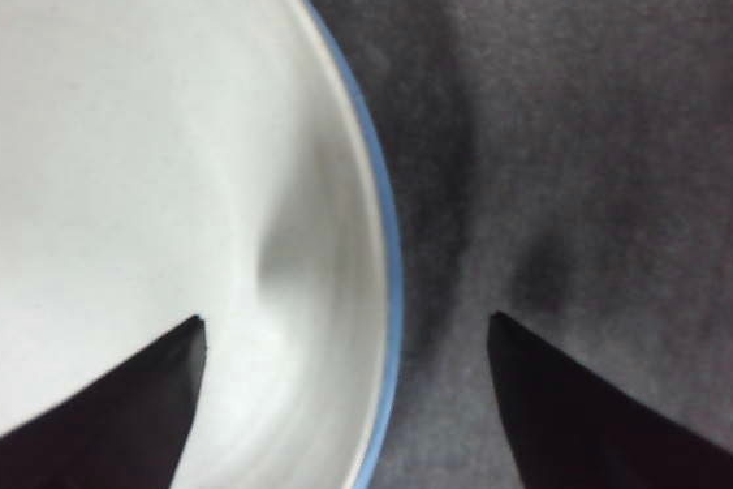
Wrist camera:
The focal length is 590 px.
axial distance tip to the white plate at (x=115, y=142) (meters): 0.05
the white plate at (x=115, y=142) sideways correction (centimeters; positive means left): 7
